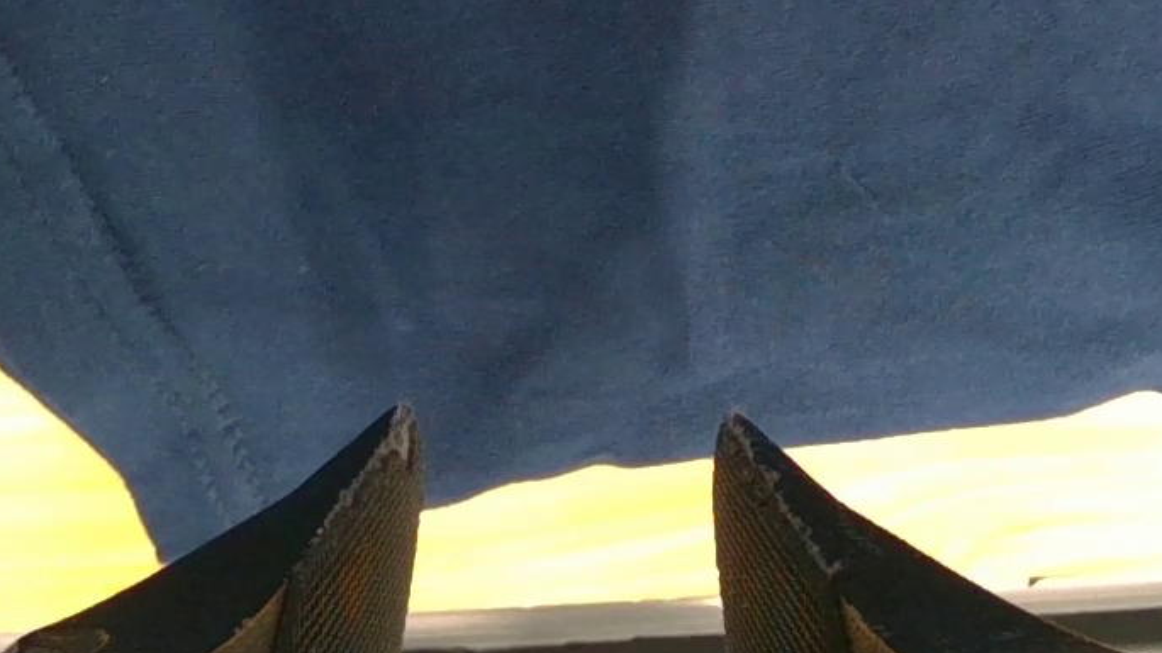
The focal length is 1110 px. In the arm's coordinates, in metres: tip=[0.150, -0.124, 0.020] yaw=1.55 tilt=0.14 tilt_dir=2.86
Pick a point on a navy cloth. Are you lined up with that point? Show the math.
Navy cloth: at (589, 55)
Spot straight below the gripper: (561, 346)
Error right in the image ≈ 0.003 m
Error up in the image ≈ 0.049 m
Image right, in the arm's axes = (cos(yaw), sin(yaw)) = (cos(1.55), sin(1.55)) = (0.021, 1.000)
Image up, in the arm's axes = (-sin(yaw), cos(yaw)) = (-1.000, 0.021)
Move = error right * image right + error up * image up = 0.003 * (0.021, 1.000) + 0.049 * (-1.000, 0.021) = (-0.049, 0.004) m
New position = tip + move = (0.150, -0.124) + (-0.049, 0.004) = (0.101, -0.120) m
Length of the move = sqrt((-0.049)^2 + 0.004^2) = 0.049 m
Lined up (within 0.02 m)? 0.049 >= 0.02, so no
